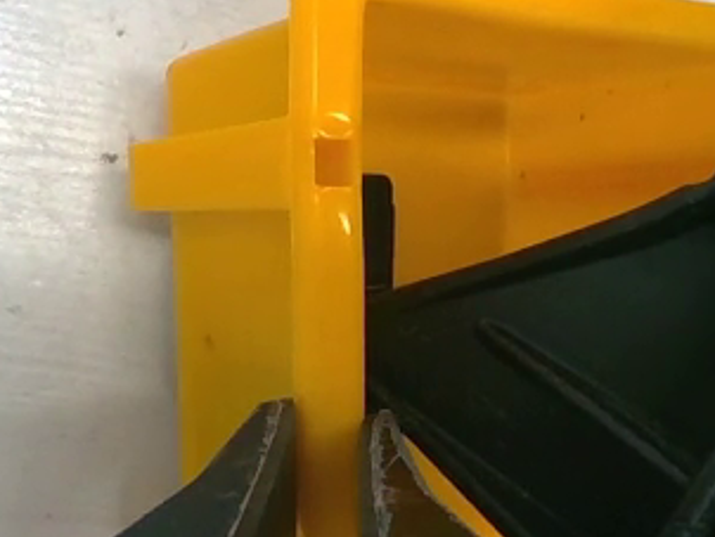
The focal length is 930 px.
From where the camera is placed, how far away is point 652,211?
0.14 m

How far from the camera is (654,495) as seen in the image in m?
0.14

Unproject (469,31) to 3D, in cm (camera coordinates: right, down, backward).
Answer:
(2.0, -4.2, -16.8)

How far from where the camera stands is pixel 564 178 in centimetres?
24.1

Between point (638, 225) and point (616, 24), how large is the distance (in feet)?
0.16

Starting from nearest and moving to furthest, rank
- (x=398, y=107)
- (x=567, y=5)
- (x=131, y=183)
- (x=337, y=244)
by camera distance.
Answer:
(x=337, y=244), (x=567, y=5), (x=131, y=183), (x=398, y=107)

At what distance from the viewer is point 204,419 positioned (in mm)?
200

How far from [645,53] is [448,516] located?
12.4 cm

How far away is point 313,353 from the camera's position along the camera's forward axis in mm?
140

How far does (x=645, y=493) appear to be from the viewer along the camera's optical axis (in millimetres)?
136

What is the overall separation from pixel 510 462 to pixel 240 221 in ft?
0.21

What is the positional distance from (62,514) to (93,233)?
6.6 centimetres

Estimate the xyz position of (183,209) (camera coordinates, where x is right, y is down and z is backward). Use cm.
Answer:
(-3.4, -1.1, -18.3)

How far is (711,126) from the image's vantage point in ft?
0.68

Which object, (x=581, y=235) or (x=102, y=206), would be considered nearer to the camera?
(x=581, y=235)

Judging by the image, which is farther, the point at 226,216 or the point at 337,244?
the point at 226,216

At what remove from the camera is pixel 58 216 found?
0.21 meters

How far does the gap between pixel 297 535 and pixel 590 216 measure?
0.13 m

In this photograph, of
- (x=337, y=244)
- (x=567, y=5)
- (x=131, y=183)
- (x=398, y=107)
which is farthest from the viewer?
(x=398, y=107)

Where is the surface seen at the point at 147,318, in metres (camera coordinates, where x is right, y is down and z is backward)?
(-0.050, 0.012, -0.221)

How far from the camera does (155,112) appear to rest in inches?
8.65

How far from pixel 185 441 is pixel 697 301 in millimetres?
121
